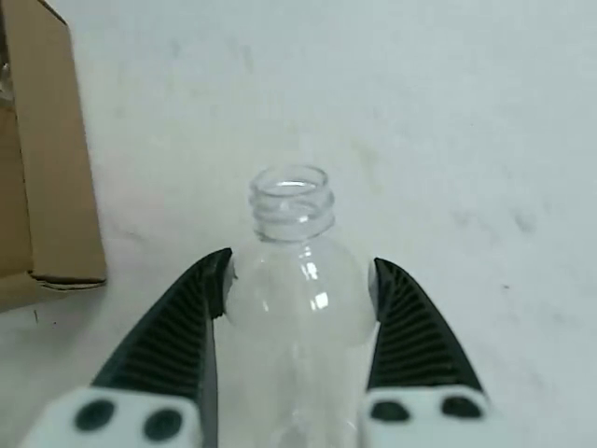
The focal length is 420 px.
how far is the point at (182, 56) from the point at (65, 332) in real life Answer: About 16.3cm
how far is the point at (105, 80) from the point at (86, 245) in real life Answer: About 10.0cm
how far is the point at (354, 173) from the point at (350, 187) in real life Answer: About 0.8cm
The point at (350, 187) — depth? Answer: About 21.5cm
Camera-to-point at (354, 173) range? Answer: About 21.6cm
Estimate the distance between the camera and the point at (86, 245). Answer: About 20.8cm
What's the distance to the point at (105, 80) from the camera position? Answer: About 24.4cm
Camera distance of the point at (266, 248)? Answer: About 20.9cm
